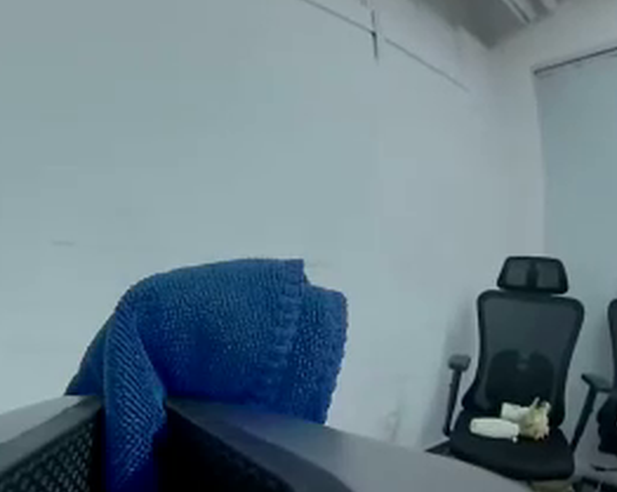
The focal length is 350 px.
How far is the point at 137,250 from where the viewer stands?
93.1 cm

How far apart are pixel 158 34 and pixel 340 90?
2.458 ft

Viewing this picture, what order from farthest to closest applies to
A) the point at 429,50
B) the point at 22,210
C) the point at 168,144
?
the point at 429,50, the point at 168,144, the point at 22,210

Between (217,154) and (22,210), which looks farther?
(217,154)

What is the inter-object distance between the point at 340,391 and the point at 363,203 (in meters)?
0.750

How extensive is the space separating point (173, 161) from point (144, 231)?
231 millimetres

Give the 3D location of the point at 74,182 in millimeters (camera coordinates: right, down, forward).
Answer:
(-607, -170, 794)

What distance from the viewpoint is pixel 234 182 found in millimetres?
1124

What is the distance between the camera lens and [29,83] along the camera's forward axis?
686 millimetres

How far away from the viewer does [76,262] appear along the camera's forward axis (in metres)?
0.815

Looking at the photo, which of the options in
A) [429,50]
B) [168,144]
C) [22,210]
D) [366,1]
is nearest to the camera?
[22,210]

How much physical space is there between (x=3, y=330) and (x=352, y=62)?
1.600 meters

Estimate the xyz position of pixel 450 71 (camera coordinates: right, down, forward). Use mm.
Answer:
(839, -916, 1969)

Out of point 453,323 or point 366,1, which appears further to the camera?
point 453,323

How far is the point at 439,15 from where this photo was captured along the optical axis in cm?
196.1

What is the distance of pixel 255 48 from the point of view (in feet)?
3.799

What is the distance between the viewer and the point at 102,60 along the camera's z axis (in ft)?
2.675

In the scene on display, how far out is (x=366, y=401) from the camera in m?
1.589

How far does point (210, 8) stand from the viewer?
3.408ft

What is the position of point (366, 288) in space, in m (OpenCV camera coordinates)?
(0.232, 0.168, 1.525)

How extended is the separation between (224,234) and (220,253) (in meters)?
0.062

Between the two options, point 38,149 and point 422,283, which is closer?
point 38,149

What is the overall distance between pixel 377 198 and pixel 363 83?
0.481m
